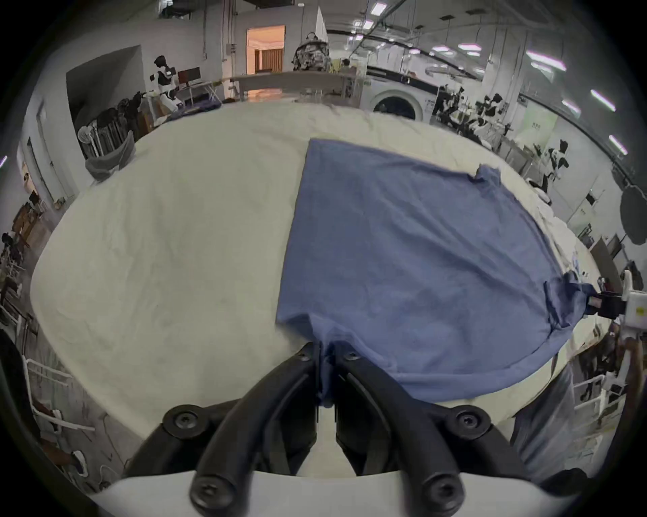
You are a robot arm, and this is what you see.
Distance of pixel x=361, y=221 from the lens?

0.244 m

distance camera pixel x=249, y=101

0.713 m

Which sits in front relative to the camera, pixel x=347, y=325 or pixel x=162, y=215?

Pixel x=347, y=325

